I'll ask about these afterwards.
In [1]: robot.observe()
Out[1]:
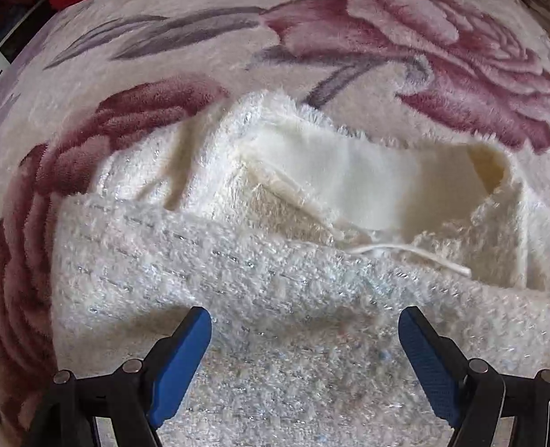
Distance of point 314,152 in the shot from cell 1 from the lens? 186 millimeters
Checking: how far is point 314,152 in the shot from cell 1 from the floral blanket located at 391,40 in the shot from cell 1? 213 millimeters
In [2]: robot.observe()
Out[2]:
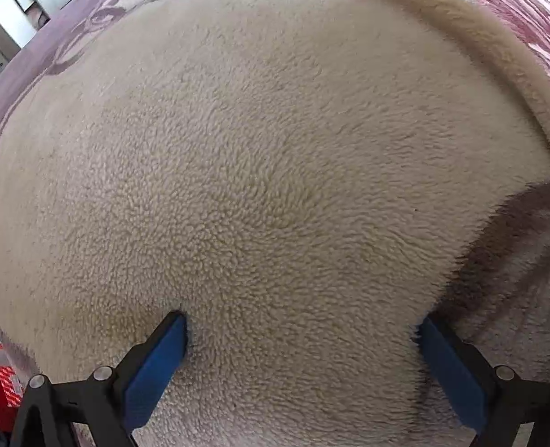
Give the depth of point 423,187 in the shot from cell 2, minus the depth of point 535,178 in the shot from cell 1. -81 millimeters
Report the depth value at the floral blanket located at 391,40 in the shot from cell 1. 254 millimeters
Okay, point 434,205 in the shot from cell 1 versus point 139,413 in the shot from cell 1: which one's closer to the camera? point 139,413 in the shot from cell 1
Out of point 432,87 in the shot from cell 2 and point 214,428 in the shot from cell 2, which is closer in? point 214,428 in the shot from cell 2
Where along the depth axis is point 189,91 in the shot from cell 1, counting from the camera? 224 millimeters
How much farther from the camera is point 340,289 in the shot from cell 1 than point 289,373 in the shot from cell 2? 22 millimeters
